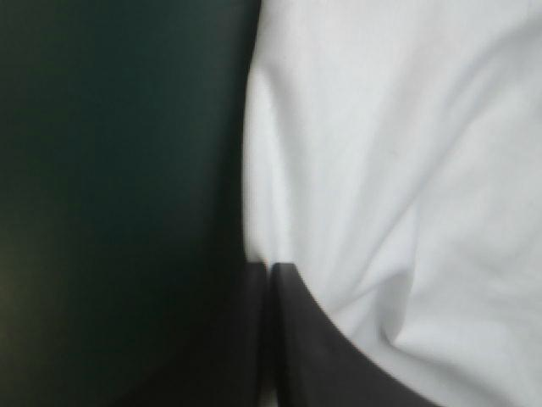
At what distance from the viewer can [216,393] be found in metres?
0.061

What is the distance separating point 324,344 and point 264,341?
0.111ft

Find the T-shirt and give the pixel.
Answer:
(389, 170)

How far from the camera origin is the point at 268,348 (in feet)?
0.367

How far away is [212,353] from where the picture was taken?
0.074 meters

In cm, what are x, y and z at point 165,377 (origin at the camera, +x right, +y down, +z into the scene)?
(-1.6, 3.1, 6.7)

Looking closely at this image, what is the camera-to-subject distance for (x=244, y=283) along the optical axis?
10.2 centimetres

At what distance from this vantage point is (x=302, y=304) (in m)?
0.091

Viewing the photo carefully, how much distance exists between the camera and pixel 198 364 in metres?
0.070

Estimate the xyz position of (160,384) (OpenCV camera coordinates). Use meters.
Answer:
(-0.016, 0.031, 0.064)

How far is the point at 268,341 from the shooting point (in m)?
0.111

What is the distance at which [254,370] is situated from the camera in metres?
0.070
